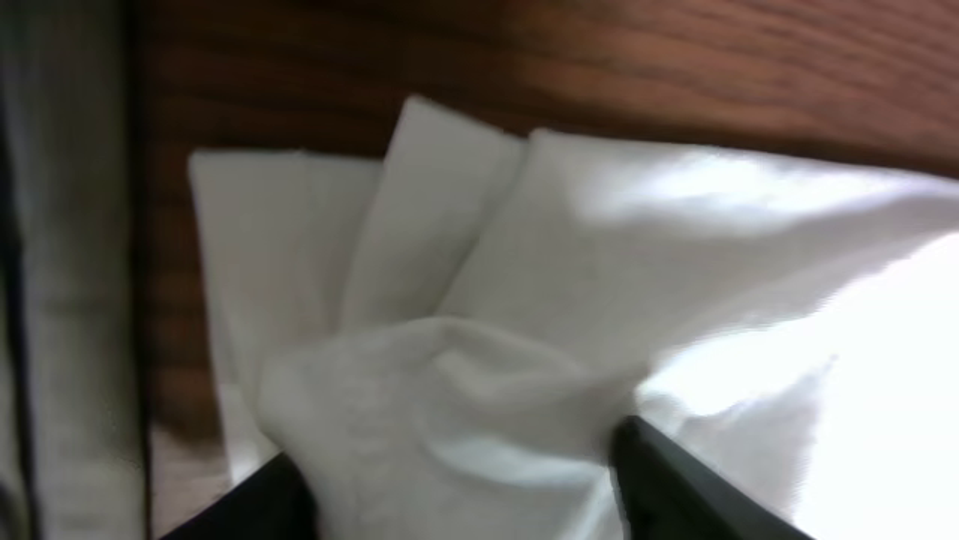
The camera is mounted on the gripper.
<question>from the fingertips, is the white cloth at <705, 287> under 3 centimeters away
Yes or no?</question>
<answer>No</answer>
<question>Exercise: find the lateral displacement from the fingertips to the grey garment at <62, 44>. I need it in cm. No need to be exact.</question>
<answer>Roughly 7 centimeters to the left.</answer>
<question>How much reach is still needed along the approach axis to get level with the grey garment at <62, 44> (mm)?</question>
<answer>It's 12 millimeters.</answer>
